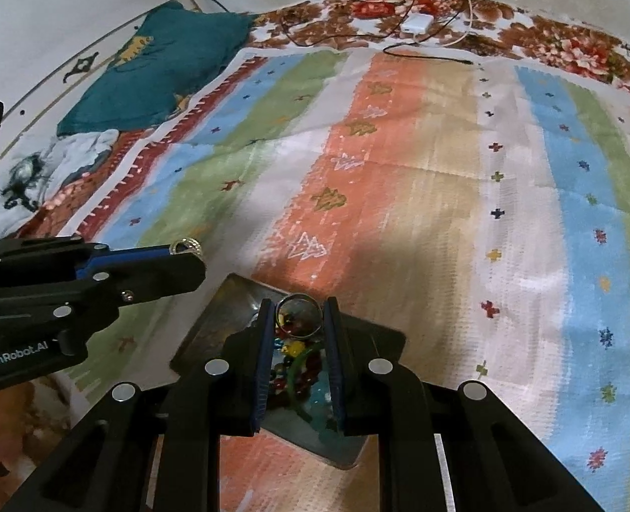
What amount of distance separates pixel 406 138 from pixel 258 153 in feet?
0.676

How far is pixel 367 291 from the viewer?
273 millimetres

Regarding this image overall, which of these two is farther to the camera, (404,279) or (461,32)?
(461,32)

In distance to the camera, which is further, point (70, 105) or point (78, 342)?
point (70, 105)

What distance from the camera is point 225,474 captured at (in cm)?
18.9

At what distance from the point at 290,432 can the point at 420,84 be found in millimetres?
547

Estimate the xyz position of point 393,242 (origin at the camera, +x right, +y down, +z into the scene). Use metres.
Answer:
(0.078, -0.013, 0.297)

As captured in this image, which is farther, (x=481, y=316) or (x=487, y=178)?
(x=487, y=178)

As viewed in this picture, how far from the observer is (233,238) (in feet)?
1.103

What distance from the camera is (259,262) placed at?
310 millimetres

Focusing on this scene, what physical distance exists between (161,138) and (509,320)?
64.5 centimetres

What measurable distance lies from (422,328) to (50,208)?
680 millimetres

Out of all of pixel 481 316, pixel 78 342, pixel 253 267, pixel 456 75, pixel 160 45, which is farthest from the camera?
pixel 160 45

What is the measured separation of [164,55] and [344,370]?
0.891 m

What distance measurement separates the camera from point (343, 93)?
18.95 inches

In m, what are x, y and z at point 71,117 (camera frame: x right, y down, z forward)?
(-0.653, -0.362, 0.569)

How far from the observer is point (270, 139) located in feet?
1.413

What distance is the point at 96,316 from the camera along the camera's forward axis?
0.083m

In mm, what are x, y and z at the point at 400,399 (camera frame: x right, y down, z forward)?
(21, 36, 68)

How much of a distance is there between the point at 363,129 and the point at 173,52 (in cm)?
63.5

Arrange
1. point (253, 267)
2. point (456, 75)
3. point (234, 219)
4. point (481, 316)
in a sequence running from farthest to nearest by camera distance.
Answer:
point (456, 75)
point (234, 219)
point (253, 267)
point (481, 316)

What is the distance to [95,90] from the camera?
0.582 meters

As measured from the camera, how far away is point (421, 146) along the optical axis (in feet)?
1.209
